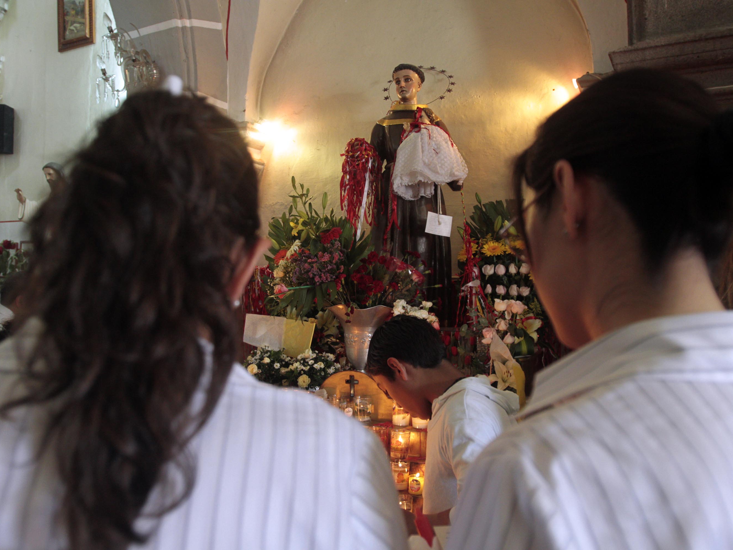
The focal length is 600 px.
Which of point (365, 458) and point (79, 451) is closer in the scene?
point (79, 451)

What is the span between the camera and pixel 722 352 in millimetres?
586

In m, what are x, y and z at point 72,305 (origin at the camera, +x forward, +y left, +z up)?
(0.48, 0.24, -0.03)

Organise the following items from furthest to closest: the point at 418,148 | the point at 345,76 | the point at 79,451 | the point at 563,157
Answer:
1. the point at 345,76
2. the point at 418,148
3. the point at 563,157
4. the point at 79,451

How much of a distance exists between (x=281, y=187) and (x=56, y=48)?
13.0 ft

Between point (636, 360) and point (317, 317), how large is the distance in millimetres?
2912

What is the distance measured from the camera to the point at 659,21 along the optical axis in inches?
100

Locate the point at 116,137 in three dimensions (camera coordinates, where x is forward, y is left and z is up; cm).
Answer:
(53, 22, 12)

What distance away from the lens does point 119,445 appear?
1.59ft

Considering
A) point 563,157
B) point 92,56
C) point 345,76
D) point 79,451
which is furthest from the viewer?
point 92,56

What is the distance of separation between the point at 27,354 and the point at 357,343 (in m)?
2.66

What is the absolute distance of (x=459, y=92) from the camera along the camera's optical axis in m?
4.97

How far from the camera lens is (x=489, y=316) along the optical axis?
10.1ft

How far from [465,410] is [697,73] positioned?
5.95 ft

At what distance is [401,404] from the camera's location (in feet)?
6.91

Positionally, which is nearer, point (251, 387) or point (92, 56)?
point (251, 387)

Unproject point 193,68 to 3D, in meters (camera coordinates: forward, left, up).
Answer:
(3.59, 1.04, 1.24)

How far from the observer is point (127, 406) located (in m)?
0.49

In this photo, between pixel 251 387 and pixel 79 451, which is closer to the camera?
pixel 79 451

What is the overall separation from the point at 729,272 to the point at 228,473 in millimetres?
1323

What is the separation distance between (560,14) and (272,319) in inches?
129

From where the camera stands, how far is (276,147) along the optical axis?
5.71 metres

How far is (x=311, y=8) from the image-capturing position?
18.2 ft
